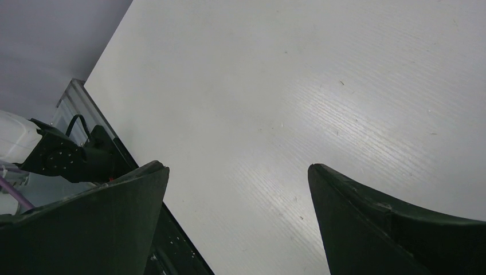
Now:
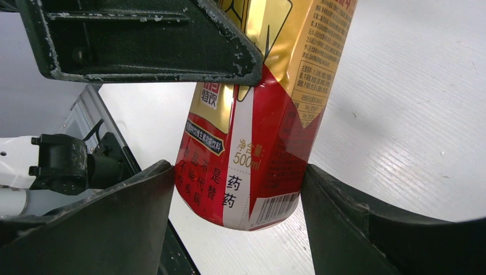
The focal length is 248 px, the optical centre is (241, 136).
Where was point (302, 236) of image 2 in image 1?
[298, 206]
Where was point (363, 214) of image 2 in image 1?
on the gripper
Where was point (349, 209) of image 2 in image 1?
on the gripper
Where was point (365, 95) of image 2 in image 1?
[351, 62]
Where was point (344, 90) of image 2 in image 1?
[330, 60]
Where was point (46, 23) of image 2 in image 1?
moved
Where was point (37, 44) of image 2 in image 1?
moved
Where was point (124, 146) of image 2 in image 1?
[115, 137]
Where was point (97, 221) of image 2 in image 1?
on the gripper
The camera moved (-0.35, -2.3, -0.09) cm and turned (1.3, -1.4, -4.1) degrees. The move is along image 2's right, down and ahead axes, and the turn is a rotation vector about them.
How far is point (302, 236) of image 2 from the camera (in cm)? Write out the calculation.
In image 1: (298, 206)
Lens distortion: small
With the camera's turn undone = (298, 206) rotated by (-1.3, 1.4, 4.1) degrees = (299, 217)
Shift in y = 217 - 236 = -19 px
Pixels from centre = 217 - 136 = 81 px
Depth = (focal length * move down - pixels from centre * move ahead) / shift = (248 * (-2.3) - 81 * (-0.09)) / (-19) = (-570.4 - (-7.29)) / (-19) = -563.11 / (-19) = 29.6 cm
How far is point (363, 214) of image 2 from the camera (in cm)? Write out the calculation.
In image 1: it moves with the camera, so can't triangulate
Estimated depth: about 7.2 cm
